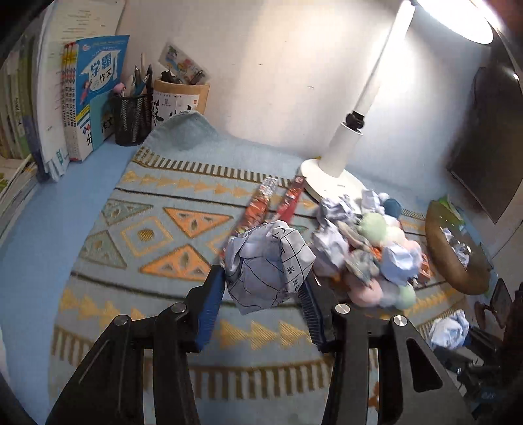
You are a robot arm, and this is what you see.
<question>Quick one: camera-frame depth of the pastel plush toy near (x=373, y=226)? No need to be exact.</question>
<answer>237 millimetres</answer>
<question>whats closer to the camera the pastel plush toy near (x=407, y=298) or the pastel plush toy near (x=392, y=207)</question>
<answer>The pastel plush toy near (x=407, y=298)</answer>
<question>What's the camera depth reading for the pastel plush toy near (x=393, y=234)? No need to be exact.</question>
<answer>231 millimetres</answer>
